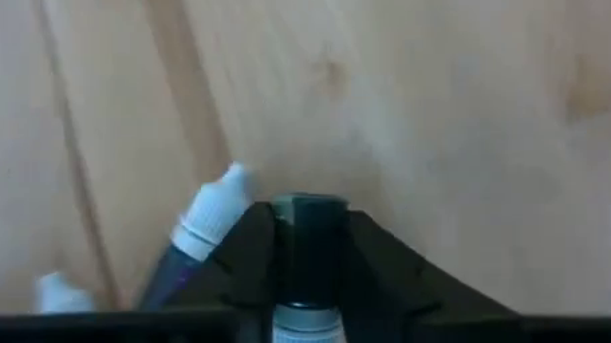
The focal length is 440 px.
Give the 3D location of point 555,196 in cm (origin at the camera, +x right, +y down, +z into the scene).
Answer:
(6.7, 0.7, 12.3)

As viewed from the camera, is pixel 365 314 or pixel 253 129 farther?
pixel 253 129

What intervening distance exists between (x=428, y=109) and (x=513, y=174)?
0.029 m

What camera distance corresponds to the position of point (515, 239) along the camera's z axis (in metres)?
0.123

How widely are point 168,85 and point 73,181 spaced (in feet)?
0.139

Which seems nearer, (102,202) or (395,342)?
(395,342)

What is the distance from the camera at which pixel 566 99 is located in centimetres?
12.5

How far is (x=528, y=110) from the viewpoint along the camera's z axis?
0.411 feet

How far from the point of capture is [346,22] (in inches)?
5.09

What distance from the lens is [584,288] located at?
0.122 meters

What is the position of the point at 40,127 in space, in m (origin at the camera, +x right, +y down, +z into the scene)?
(-0.085, -0.014, 0.131)

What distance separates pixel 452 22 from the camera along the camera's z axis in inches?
5.03

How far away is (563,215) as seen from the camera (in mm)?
123

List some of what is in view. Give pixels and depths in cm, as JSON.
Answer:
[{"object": "food coloring bottle", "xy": [306, 255], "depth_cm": 9.6}]

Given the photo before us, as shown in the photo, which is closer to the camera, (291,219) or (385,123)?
(291,219)

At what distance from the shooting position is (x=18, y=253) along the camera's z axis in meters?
0.129

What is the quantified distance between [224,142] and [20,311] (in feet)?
0.267

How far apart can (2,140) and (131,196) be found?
49mm
